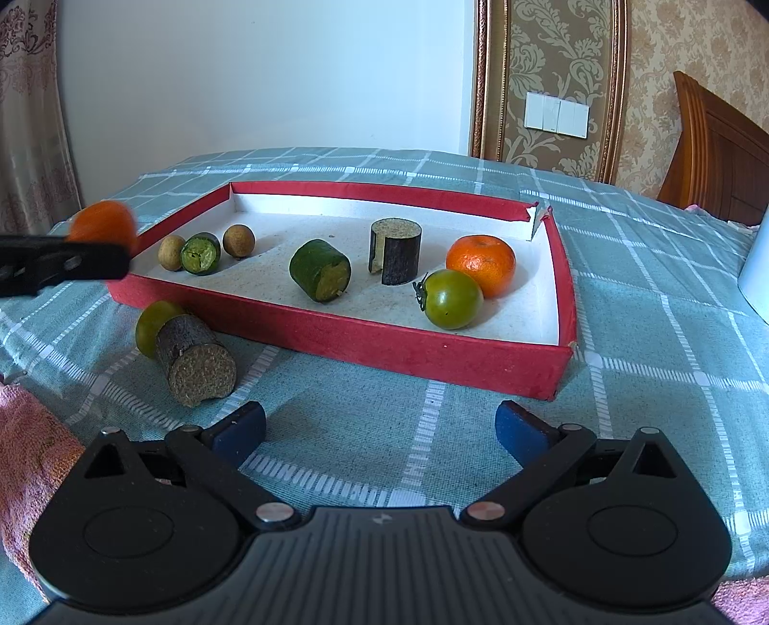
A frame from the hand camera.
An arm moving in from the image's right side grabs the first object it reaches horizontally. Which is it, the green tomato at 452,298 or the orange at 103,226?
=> The green tomato.
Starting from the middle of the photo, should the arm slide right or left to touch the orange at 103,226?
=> Left.
